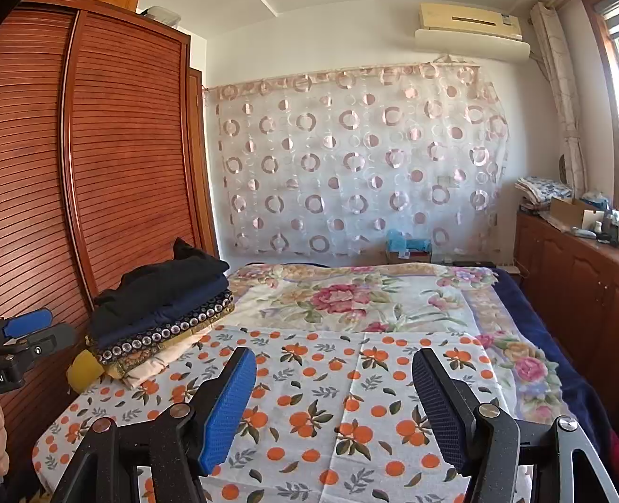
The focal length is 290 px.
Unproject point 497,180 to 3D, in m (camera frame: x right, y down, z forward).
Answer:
(1.371, -0.559, 1.811)

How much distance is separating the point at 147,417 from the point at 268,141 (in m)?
2.12

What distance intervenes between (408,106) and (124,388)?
218.8 cm

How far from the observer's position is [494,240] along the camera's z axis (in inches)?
75.99

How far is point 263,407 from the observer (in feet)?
1.16

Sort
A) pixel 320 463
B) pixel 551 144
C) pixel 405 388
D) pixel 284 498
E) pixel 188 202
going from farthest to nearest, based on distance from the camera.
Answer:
pixel 551 144 > pixel 188 202 > pixel 405 388 > pixel 320 463 > pixel 284 498

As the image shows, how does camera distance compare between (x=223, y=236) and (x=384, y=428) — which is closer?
(x=384, y=428)

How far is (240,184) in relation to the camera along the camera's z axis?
90.50 inches

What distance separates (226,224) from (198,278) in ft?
6.57

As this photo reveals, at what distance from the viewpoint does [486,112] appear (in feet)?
5.58

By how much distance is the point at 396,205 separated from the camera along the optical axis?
2.08m

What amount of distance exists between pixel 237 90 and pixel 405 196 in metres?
1.57

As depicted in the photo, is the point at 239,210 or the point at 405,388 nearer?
the point at 405,388

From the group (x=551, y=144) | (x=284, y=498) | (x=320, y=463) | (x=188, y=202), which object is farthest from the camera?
(x=551, y=144)

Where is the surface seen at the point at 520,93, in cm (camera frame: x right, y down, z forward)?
(156.1, -127.3, 157.4)

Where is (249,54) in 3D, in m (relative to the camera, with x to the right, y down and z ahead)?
(-0.518, -1.622, 1.980)

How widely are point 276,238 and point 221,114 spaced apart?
1.15 metres

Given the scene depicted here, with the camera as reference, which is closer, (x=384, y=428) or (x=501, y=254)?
(x=384, y=428)

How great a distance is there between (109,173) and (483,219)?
7.447 feet

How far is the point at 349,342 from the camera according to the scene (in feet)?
1.58

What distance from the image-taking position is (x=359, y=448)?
272 mm

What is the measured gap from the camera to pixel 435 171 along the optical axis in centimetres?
193.2

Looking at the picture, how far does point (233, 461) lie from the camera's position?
0.870ft
